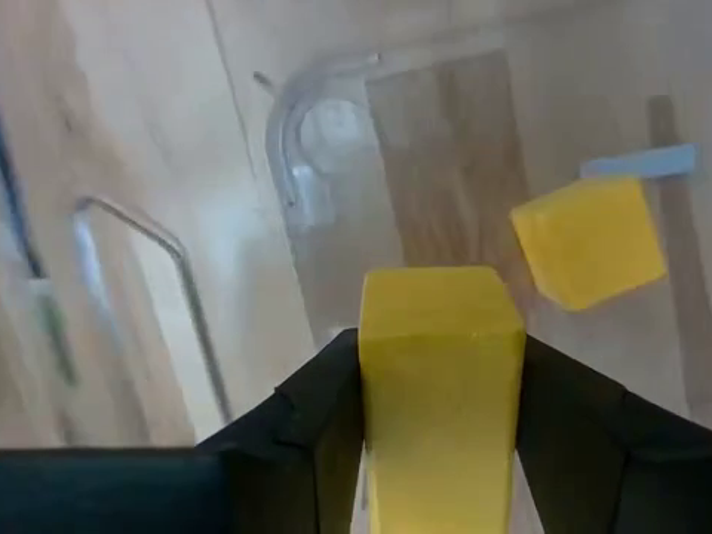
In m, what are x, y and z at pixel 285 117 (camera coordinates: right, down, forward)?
(-0.023, -0.049, 0.159)

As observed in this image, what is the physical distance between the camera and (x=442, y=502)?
0.099 meters

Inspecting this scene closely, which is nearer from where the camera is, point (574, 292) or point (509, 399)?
point (509, 399)

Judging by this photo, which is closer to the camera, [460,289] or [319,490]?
[319,490]

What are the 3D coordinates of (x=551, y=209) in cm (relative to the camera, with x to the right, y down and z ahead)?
(5.4, -1.6, 12.9)

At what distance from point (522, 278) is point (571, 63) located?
0.074 m

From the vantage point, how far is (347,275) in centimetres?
16.6

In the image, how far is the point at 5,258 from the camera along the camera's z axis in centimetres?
16.7

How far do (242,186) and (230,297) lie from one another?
0.125 feet

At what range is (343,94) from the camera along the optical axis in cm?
15.8

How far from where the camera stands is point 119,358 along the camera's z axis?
0.564ft

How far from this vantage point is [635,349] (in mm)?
169

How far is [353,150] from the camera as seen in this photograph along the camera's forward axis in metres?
0.160

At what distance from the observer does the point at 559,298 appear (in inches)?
5.31

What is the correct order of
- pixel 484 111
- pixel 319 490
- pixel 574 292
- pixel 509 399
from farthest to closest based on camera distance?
pixel 484 111
pixel 574 292
pixel 509 399
pixel 319 490

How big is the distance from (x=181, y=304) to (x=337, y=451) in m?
0.111

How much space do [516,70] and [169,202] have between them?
123 mm

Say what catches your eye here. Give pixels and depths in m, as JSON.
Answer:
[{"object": "yellow block", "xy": [439, 364], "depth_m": 0.088}]
